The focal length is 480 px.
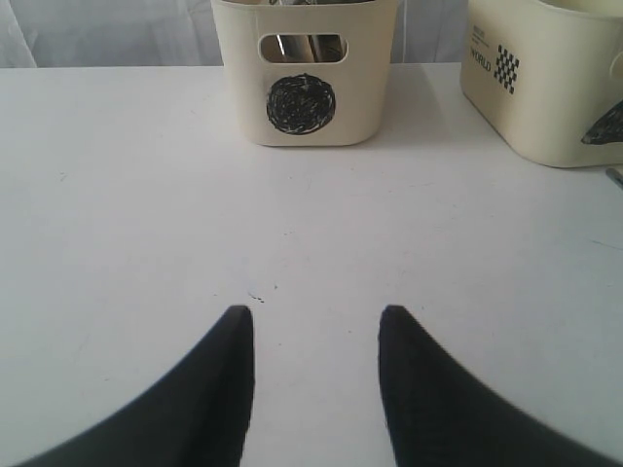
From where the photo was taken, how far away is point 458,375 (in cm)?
8.6

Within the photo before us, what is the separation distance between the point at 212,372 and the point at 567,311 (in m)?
0.302

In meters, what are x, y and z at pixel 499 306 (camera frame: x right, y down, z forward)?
(0.127, 0.064, 0.323)

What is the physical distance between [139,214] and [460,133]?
33.8 cm

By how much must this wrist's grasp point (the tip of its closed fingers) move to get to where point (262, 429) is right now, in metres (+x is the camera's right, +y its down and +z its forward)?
(-0.027, 0.084, 0.137)

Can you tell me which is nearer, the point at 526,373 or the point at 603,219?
the point at 526,373

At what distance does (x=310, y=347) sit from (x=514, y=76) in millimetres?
325

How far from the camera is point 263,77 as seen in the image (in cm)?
44.1

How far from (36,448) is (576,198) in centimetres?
43.2

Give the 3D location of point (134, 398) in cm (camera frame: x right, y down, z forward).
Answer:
(-9.8, 10.4, 27.1)

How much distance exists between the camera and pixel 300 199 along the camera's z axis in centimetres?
42.7

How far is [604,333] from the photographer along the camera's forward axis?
305 millimetres

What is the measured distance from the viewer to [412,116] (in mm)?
556

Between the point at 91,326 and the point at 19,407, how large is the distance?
6.0 cm

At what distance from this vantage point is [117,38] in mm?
739

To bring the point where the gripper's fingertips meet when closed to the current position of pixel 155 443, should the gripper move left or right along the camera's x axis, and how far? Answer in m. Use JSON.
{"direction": "left", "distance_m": 0.022}

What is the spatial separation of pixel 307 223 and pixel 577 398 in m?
0.221

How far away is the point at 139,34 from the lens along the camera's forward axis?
28.91 inches

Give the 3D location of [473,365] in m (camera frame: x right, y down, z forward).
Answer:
(0.097, 0.091, 0.287)

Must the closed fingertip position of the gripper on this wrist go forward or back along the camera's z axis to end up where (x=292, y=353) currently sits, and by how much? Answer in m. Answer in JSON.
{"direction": "forward", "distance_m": 0.174}

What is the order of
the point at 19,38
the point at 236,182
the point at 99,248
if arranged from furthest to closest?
1. the point at 19,38
2. the point at 236,182
3. the point at 99,248

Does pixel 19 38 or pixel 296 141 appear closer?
pixel 296 141

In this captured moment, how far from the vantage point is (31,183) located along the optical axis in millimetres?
457

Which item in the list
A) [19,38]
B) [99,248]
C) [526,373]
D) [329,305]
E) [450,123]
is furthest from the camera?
[19,38]

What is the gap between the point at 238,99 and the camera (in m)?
0.472

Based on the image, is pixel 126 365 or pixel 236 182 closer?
pixel 126 365

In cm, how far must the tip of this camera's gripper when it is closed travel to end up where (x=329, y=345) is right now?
18.6
